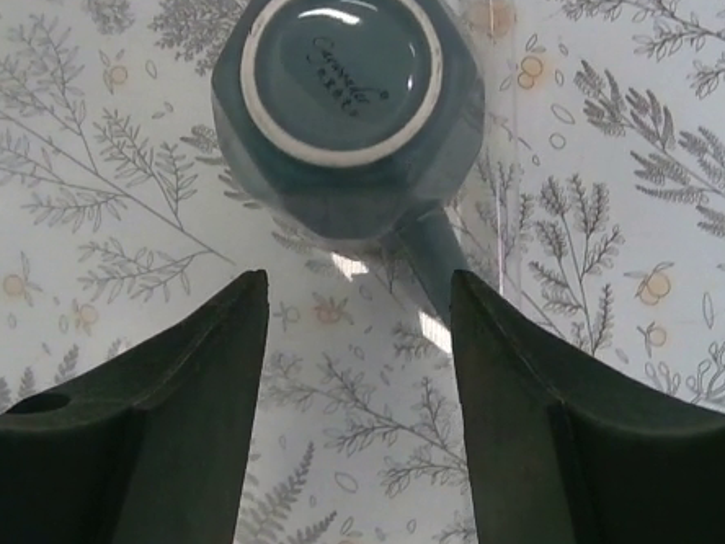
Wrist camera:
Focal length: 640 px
Checking alignment: is the dark teal hexagonal mug seen at column 350, row 97 over 14 millimeters off the gripper's pointing line? Return a boolean. Answer: True
If the robot picked up the dark teal hexagonal mug seen at column 350, row 97 and carried it over to the handle seen at column 430, row 239, would it move up or down in the image? Answer: Down
Is the handle seen at column 430, row 239 currently left of the gripper? Return a boolean. Answer: False
